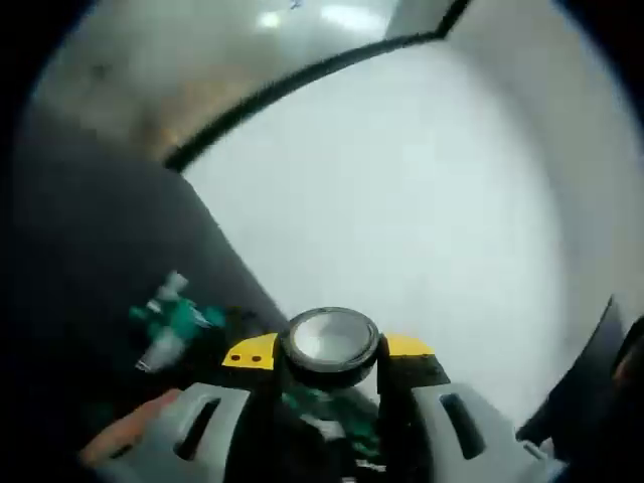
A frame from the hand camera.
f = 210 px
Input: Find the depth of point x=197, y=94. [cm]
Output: ~41.1 cm
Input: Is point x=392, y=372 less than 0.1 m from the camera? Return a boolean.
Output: true
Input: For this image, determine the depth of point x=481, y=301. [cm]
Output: ~72.4 cm
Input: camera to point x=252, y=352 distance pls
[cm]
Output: ~8.3 cm
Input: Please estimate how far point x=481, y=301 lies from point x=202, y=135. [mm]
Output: ~1279 mm
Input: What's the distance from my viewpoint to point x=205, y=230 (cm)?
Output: ~49.1 cm
